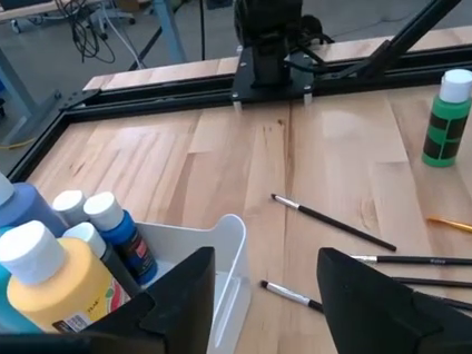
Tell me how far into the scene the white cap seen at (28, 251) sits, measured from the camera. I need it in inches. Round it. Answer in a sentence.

In camera coordinates, the white cap seen at (28, 251) has a depth of 7 in.

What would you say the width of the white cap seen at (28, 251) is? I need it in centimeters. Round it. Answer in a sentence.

To fit around the white cap seen at (28, 251), the fingers should spread 3 cm.

